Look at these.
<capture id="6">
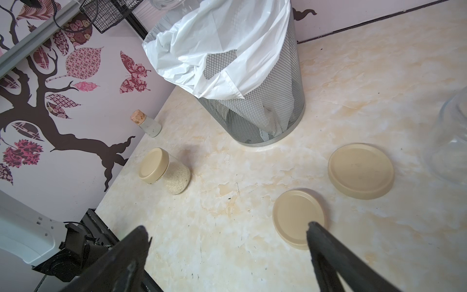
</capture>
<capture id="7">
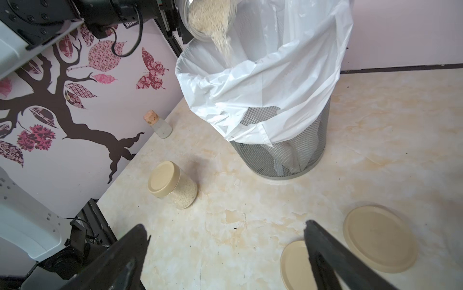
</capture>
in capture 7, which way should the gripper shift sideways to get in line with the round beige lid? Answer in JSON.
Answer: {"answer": "right"}
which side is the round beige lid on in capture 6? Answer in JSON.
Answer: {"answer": "left"}
